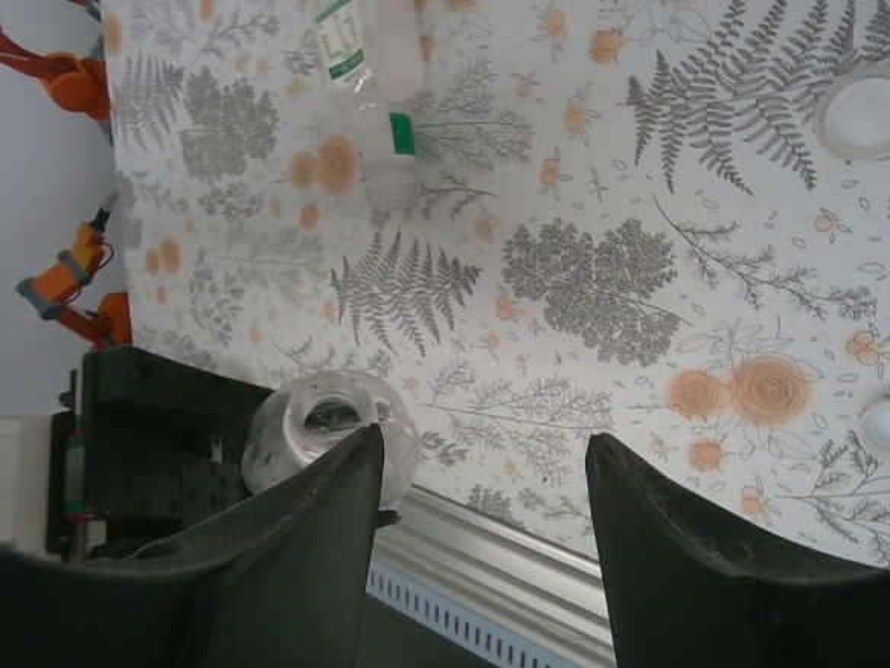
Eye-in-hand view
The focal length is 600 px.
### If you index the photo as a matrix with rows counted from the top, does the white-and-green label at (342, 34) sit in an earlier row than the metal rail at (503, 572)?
yes

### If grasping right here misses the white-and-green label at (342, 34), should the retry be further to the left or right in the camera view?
left

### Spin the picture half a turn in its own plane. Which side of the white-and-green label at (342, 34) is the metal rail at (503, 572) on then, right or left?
left

